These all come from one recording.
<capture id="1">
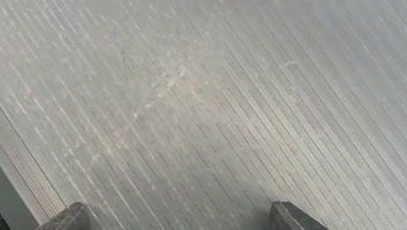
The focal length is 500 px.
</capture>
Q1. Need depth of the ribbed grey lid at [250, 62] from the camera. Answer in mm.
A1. Approx. 164 millimeters.

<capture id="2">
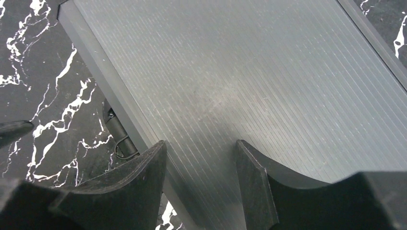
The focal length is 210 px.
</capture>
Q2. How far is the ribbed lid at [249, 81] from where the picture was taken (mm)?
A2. Approx. 155 millimeters.

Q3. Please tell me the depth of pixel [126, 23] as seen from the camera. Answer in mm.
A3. Approx. 163 millimeters.

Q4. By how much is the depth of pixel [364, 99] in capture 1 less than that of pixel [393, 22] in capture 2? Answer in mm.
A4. 83 millimeters.

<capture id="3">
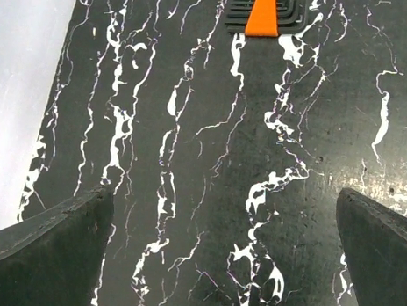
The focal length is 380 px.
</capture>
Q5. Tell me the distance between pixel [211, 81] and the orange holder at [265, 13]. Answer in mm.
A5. Approx. 84 millimeters.

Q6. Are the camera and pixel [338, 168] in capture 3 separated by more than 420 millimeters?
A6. No.

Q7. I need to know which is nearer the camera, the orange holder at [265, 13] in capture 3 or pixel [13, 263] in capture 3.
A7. Pixel [13, 263] in capture 3.

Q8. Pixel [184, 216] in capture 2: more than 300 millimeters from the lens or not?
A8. No.

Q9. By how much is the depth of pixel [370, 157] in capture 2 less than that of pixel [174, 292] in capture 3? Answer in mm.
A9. 193 millimeters.

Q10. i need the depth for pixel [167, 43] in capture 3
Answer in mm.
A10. Approx. 400 millimeters.

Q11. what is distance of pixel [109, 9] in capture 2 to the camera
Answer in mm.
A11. Approx. 164 millimeters.

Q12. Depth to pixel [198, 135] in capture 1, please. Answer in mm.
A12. Approx. 157 millimeters.

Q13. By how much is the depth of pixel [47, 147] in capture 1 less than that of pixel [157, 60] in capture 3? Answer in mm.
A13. 246 millimeters.

